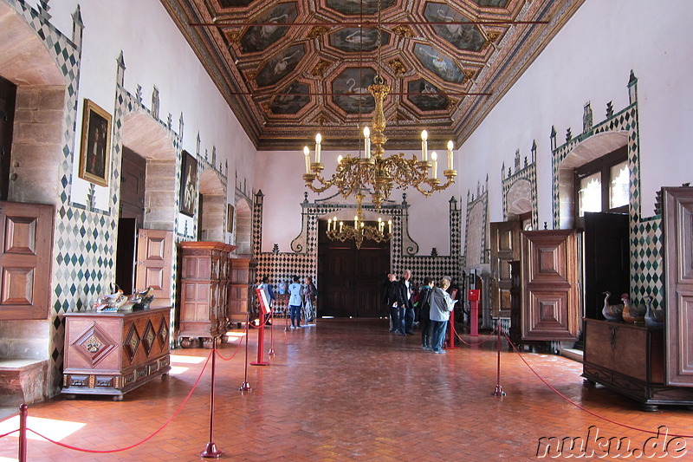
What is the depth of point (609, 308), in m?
6.48
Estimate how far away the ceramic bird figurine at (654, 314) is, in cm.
571.9
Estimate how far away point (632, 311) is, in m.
6.04
